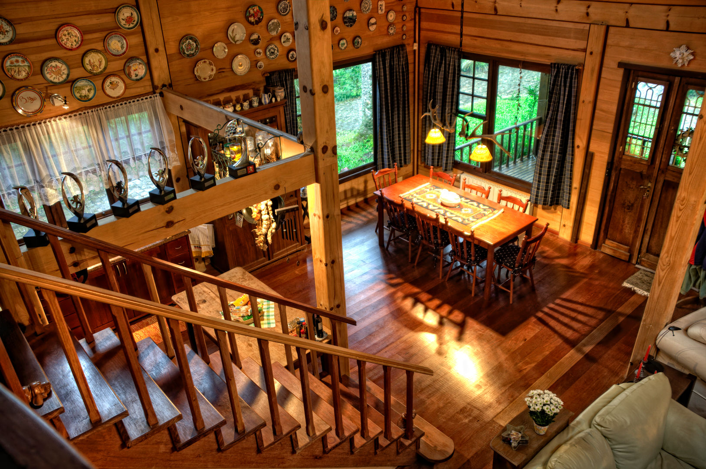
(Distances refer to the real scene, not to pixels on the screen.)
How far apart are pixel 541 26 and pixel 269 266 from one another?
4430 millimetres

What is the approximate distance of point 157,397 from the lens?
2.42m

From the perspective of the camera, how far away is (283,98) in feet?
21.2

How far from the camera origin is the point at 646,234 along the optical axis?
20.6 ft

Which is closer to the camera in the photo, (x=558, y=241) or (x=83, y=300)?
(x=83, y=300)

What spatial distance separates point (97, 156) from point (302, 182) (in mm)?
2869

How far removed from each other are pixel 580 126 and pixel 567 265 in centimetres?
169

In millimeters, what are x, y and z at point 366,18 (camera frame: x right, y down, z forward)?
(184, -2953, 7320)

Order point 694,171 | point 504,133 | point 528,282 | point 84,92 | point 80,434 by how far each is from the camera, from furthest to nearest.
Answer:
point 504,133 → point 528,282 → point 84,92 → point 694,171 → point 80,434

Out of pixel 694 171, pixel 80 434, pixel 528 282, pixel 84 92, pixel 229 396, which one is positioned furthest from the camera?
pixel 528 282

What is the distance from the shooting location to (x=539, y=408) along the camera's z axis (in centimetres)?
362

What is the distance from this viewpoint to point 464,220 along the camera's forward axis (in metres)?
6.27

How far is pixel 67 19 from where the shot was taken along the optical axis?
481 cm

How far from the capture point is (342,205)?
8164 millimetres

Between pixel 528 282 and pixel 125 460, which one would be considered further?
pixel 528 282

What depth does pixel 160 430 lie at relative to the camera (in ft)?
7.48

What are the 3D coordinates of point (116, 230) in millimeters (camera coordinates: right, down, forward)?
(-1236, -19, 2803)

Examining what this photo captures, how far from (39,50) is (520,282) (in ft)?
18.1

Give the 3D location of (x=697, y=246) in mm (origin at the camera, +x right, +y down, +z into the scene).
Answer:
(3372, 121, 5242)

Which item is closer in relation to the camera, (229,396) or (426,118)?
(229,396)

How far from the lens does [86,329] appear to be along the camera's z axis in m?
2.87

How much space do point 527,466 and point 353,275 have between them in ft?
11.2

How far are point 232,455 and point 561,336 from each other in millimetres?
3931
